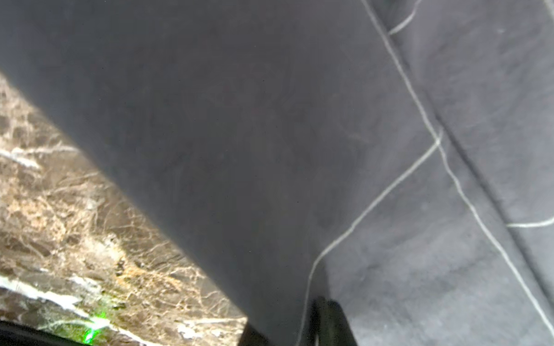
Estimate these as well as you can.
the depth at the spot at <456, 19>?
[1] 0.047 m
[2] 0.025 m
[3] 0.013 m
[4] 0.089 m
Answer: [4]
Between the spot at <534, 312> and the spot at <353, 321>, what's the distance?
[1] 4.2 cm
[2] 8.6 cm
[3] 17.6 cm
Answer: [2]
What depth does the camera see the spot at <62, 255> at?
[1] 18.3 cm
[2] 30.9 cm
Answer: [1]
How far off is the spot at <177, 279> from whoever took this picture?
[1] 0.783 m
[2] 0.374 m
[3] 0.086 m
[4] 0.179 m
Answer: [4]
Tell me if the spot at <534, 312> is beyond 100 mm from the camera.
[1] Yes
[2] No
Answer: [1]
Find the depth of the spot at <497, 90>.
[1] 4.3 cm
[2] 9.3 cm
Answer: [2]
